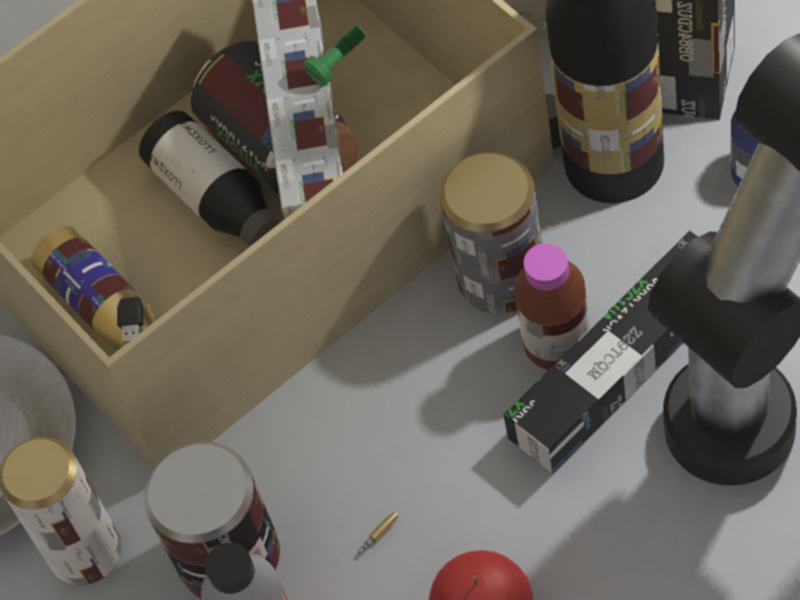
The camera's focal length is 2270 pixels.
* **the point at (679, 93) distance from lens:** 6 ft
* **farthest of the point at (797, 183) and the box at (297, 100):** The box at (297, 100)
* **depth at the bottle at (86, 282):** 5 ft
* **the can at (206, 508) observed depth:** 5 ft
